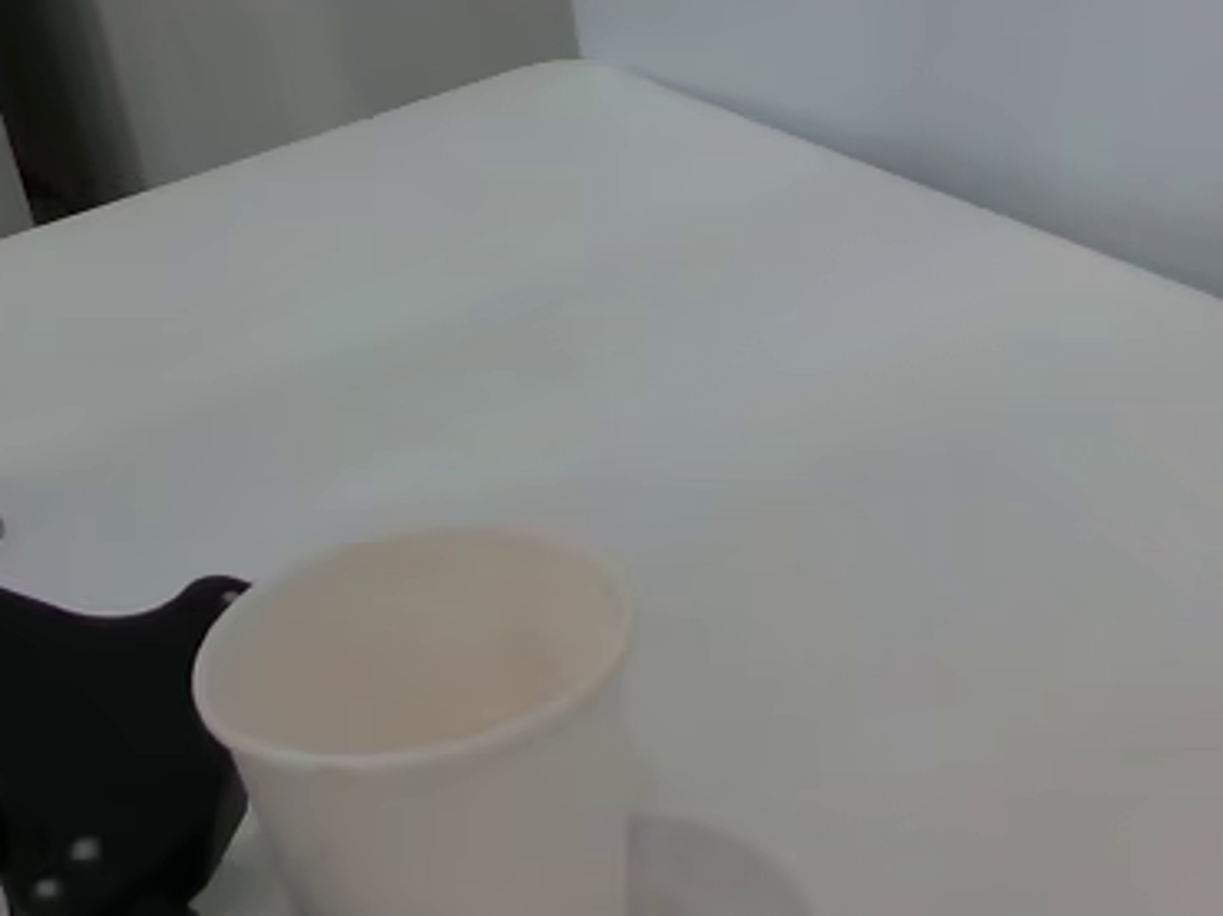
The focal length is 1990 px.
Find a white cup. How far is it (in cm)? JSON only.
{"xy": [414, 699], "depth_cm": 35.6}
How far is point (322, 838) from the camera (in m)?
0.314
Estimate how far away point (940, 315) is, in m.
0.584
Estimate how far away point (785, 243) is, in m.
0.648
